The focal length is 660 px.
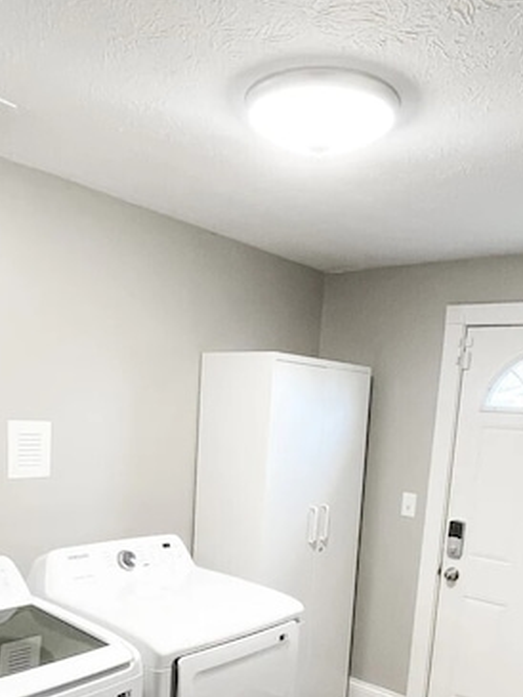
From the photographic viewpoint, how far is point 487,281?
127 inches

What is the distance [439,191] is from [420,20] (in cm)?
100

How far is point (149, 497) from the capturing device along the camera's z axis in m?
2.73

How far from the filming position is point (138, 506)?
2.68 m

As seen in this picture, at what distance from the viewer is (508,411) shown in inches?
120

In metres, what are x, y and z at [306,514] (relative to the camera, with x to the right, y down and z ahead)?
(0.21, 0.79, 2.95)

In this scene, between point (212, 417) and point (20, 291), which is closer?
point (20, 291)

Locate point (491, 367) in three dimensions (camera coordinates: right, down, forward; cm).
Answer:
(106, 13, 314)

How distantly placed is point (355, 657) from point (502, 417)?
1482mm

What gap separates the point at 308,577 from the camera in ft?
9.69

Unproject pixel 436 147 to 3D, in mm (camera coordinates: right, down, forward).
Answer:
(487, -520, 2053)

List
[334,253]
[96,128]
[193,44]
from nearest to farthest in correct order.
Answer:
[193,44] < [96,128] < [334,253]

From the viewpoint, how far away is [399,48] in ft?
5.13

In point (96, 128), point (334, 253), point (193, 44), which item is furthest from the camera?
point (334, 253)

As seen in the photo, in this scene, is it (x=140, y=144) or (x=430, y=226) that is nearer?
(x=140, y=144)

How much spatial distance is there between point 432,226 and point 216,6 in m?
1.56

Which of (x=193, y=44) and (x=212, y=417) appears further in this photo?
(x=212, y=417)

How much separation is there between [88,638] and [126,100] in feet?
4.64

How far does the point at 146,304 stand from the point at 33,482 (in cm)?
86

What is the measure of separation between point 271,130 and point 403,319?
1777mm

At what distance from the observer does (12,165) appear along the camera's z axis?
7.72ft

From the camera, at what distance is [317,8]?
1.44m

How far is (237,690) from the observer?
6.01 feet
